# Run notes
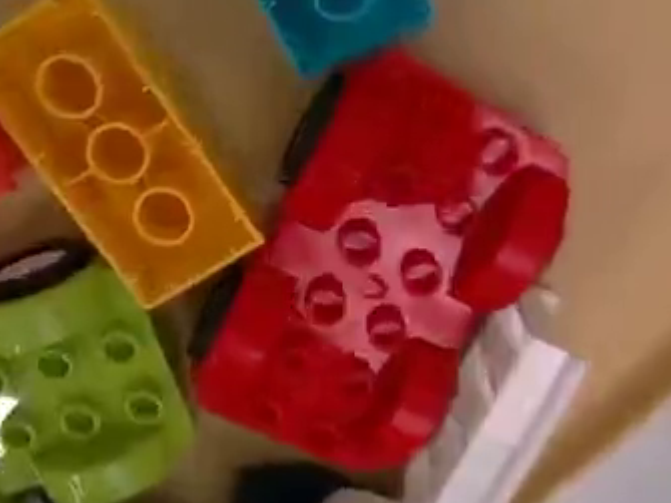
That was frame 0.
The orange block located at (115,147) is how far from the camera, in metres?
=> 0.169 m
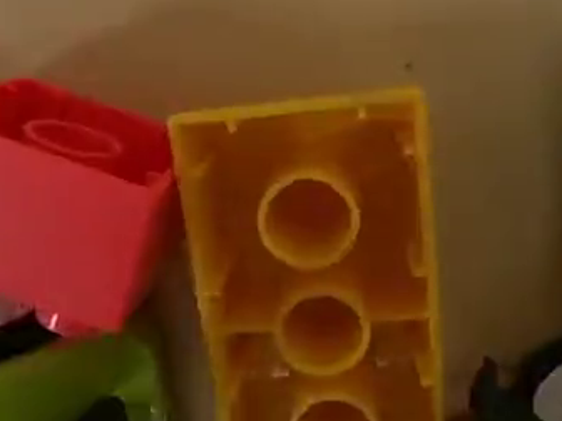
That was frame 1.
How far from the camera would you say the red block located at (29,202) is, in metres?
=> 0.078 m
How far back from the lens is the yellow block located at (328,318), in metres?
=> 0.094 m
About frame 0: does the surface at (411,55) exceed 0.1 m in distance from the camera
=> Yes
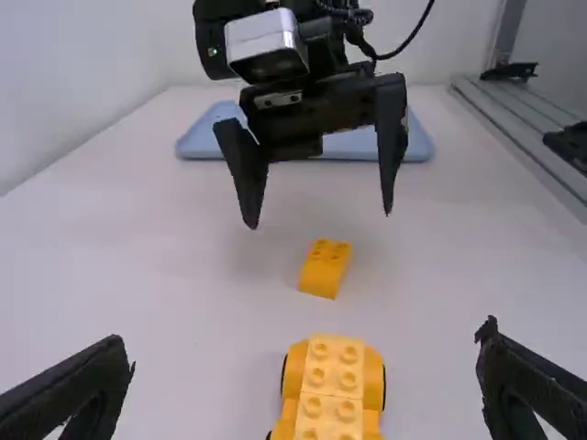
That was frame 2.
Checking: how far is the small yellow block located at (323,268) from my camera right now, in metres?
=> 0.289 m
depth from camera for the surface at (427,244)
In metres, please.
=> 0.345 m
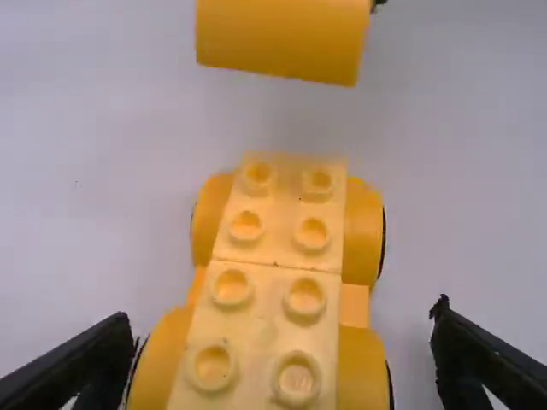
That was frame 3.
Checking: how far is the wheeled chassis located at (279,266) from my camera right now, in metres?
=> 0.080 m
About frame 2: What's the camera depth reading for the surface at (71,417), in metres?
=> 0.075 m
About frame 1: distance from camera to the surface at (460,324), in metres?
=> 0.112 m
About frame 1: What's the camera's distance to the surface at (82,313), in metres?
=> 0.082 m
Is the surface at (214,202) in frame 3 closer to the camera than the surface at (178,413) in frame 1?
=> Yes
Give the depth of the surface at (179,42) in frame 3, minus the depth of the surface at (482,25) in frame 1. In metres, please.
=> 0.121 m
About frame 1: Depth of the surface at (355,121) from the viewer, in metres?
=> 0.082 m
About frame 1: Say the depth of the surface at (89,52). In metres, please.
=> 0.104 m
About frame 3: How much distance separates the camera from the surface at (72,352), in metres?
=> 0.069 m
